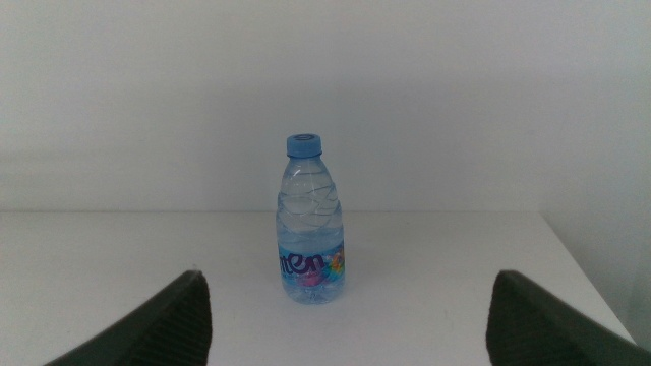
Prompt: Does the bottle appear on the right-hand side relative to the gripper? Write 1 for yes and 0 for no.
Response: 0

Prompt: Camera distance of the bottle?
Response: It's about 0.423 meters away.

